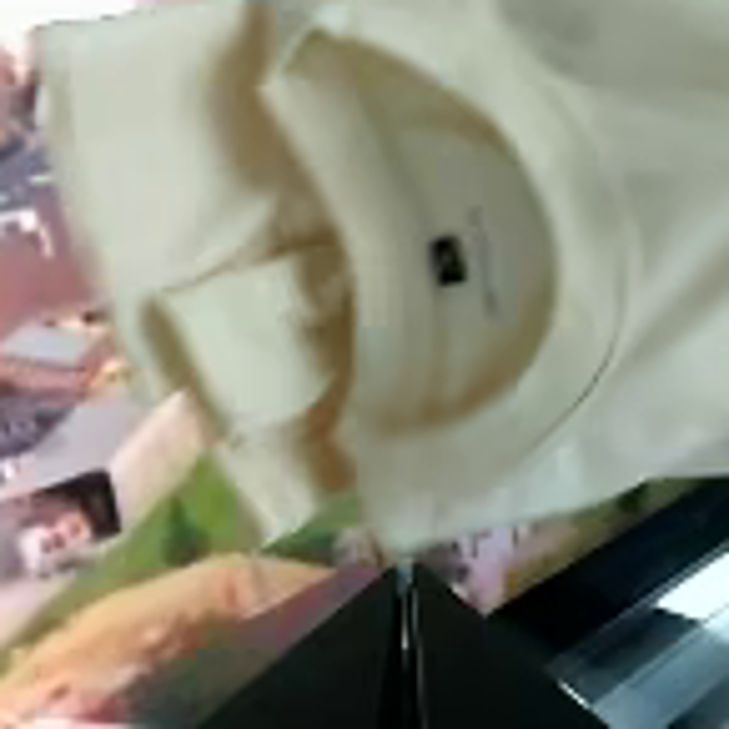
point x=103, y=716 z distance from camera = 41.7 centimetres
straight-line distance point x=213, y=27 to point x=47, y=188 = 8.3 centimetres
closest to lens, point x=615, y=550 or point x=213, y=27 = point x=213, y=27
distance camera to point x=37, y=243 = 38.7 centimetres
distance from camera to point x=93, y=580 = 41.1 centimetres
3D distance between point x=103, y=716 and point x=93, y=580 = 4.9 centimetres
